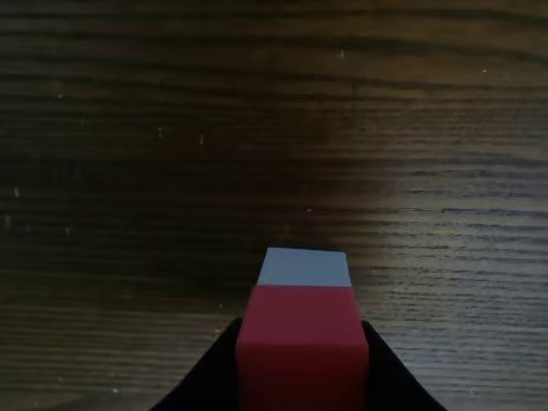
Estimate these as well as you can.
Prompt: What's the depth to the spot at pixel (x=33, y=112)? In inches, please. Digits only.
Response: 5

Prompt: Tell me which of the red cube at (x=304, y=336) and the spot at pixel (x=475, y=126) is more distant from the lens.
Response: spot at pixel (x=475, y=126)

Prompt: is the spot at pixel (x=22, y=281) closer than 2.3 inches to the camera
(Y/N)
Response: N

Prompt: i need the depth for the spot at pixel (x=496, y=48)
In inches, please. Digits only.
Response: 4

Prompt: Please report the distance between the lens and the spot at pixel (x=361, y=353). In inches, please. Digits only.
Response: 3

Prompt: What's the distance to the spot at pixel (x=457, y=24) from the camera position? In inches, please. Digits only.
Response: 4

